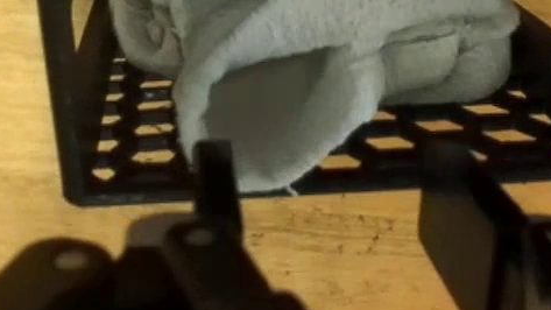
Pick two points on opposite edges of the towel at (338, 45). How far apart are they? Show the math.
Real size ≈ 10.8 cm
Edge pixels: (126, 57), (509, 37)
Size in the image = √((509 - 126)² + (57 - 37)²) = 384 px
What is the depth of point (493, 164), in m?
0.201
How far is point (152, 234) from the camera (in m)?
0.137
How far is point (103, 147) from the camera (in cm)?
22.7
